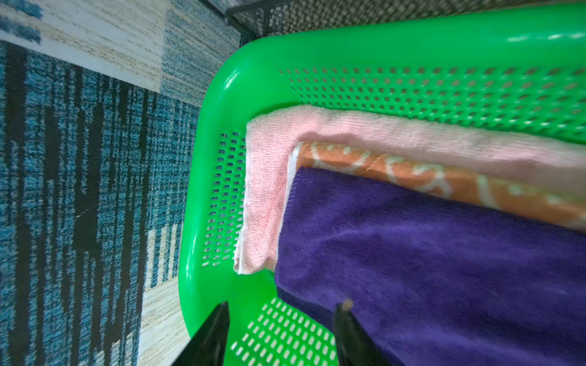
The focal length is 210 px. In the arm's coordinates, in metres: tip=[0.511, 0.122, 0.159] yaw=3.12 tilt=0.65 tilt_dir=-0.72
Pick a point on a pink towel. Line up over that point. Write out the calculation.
Pink towel: pixel (522, 154)
Going straight down, the gripper lands at: (331, 237)
Error right in the picture ≈ 0.115 m
Error up in the picture ≈ 0.060 m
Picture right, in the arm's axes = (cos(yaw), sin(yaw)) = (cos(3.12), sin(3.12)) = (-1.000, 0.022)
Picture up, in the arm's axes = (-sin(yaw), cos(yaw)) = (-0.022, -1.000)
Move = error right × picture right + error up × picture up = 0.115 × (-1.000, 0.022) + 0.060 × (-0.022, -1.000) = (-0.116, -0.057) m
New position = tip + move = (0.511, 0.122) + (-0.116, -0.057) = (0.395, 0.065) m
Length of the move = √((-0.116)² + (-0.057)²) = 0.129 m
Lined up already (within 0.02 m)? 0.129 ≥ 0.02, so no
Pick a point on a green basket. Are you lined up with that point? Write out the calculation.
Green basket: pixel (487, 70)
Going straight down, the gripper lands at: (331, 237)
Error right in the picture ≈ 0.084 m
Error up in the picture ≈ 0.100 m
Picture right, in the arm's axes = (cos(yaw), sin(yaw)) = (cos(3.12), sin(3.12)) = (-1.000, 0.022)
Picture up, in the arm's axes = (-sin(yaw), cos(yaw)) = (-0.022, -1.000)
Move = error right × picture right + error up × picture up = 0.084 × (-1.000, 0.022) + 0.100 × (-0.022, -1.000) = (-0.086, -0.098) m
New position = tip + move = (0.511, 0.122) + (-0.086, -0.098) = (0.425, 0.024) m
Length of the move = √((-0.086)² + (-0.098)²) = 0.130 m
Lined up (within 0.02 m)? 0.130 ≥ 0.02, so no
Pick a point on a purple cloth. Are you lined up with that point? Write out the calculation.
Purple cloth: pixel (462, 280)
Going straight down, the gripper lands at: (331, 237)
Error right in the picture ≈ 0.082 m
Error up in the picture ≈ -0.012 m
Picture right, in the arm's axes = (cos(yaw), sin(yaw)) = (cos(3.12), sin(3.12)) = (-1.000, 0.022)
Picture up, in the arm's axes = (-sin(yaw), cos(yaw)) = (-0.022, -1.000)
Move = error right × picture right + error up × picture up = 0.082 × (-1.000, 0.022) + (-0.012) × (-0.022, -1.000) = (-0.082, 0.014) m
New position = tip + move = (0.511, 0.122) + (-0.082, 0.014) = (0.429, 0.136) m
Length of the move = √((-0.082)² + 0.014²) = 0.083 m
Lined up (within 0.02 m)? 0.083 ≥ 0.02, so no
